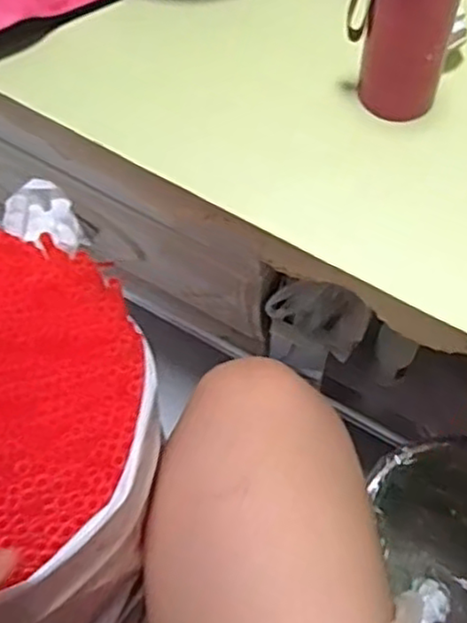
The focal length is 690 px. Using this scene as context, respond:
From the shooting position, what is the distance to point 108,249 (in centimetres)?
84.8

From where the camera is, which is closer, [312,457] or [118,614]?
[312,457]

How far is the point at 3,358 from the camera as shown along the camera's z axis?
478mm

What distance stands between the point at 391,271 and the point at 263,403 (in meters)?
0.15

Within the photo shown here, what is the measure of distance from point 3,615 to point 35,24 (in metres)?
0.47

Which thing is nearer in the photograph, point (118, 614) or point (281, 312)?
point (118, 614)

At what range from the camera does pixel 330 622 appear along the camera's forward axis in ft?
1.56

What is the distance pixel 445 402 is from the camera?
0.81 meters

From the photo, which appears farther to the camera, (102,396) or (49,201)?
(49,201)

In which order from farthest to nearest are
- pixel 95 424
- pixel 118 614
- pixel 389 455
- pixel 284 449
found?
pixel 389 455, pixel 118 614, pixel 284 449, pixel 95 424

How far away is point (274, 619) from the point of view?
1.588 ft

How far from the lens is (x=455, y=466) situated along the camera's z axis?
72.4 cm

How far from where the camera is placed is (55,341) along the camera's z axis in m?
0.49

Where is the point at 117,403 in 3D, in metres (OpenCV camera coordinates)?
(-0.076, 0.061, 0.479)

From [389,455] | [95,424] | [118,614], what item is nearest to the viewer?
[95,424]

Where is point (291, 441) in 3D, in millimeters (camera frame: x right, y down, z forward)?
(46, 99, 526)

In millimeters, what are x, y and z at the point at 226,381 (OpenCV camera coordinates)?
(-4, 56, 567)

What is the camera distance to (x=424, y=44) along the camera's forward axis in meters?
0.51

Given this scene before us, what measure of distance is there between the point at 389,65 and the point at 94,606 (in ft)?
1.52

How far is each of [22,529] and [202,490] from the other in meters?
0.14

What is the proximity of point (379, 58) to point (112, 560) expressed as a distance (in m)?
0.42

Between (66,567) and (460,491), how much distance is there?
0.44 m

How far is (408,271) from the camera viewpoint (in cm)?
55.1
